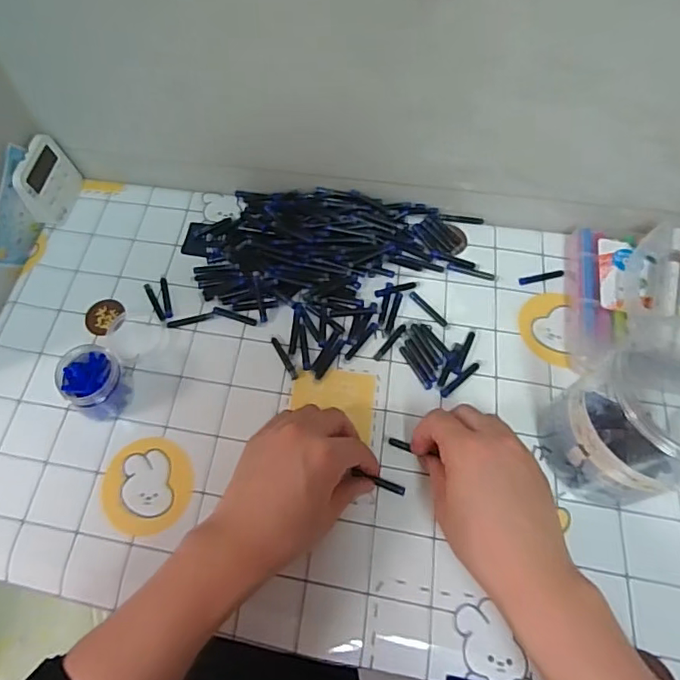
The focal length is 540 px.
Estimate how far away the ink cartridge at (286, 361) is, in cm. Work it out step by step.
Edge pixels: (272, 337), (296, 379)
Real size: about 4.5 cm
Apparent size = sqrt((296 - 272)^2 + (379 - 337)^2) = 48 px
Depth = focal length * real size / apparent size = 540 * 4.5 / 48 = 50.6 cm
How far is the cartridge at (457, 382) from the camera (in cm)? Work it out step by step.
Edge pixels: (440, 396), (478, 363)
Real size: about 4.7 cm
Apparent size = sqrt((478 - 440)^2 + (396 - 363)^2) = 50 px
Depth = focal length * real size / apparent size = 540 * 4.7 / 50 = 50.8 cm
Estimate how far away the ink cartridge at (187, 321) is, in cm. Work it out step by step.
Edge pixels: (166, 326), (214, 316)
Real size: about 4.8 cm
Apparent size = sqrt((214 - 166)^2 + (326 - 316)^2) = 49 px
Depth = focal length * real size / apparent size = 540 * 4.8 / 49 = 52.9 cm
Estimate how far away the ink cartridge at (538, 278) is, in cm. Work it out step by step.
Edge pixels: (518, 282), (564, 272)
Real size: about 4.7 cm
Apparent size = sqrt((564 - 518)^2 + (282 - 272)^2) = 47 px
Depth = focal length * real size / apparent size = 540 * 4.7 / 47 = 54.0 cm
